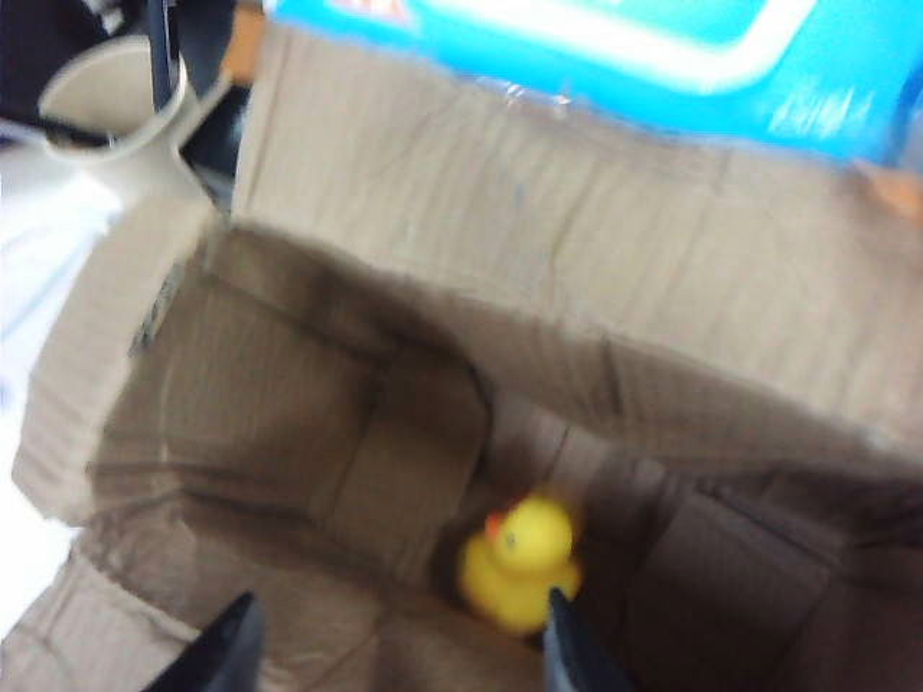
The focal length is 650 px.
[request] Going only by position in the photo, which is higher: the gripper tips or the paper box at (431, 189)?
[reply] The paper box at (431, 189) is higher in the photo.
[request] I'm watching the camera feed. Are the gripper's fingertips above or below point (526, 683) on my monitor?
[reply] In the image, the gripper's fingertips are above point (526, 683).
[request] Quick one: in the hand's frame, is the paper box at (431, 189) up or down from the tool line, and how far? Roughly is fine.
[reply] The up/down move of the end effector in its own frame that lines it up with the paper box at (431, 189) is 3 centimeters up.
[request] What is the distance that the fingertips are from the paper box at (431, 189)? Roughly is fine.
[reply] That's about 10 centimeters.
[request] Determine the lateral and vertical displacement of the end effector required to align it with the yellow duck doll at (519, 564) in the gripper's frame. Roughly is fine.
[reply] Shift 2 centimeters to the right and 11 centimeters down.
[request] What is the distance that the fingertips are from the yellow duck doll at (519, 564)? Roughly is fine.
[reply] That's about 14 centimeters.
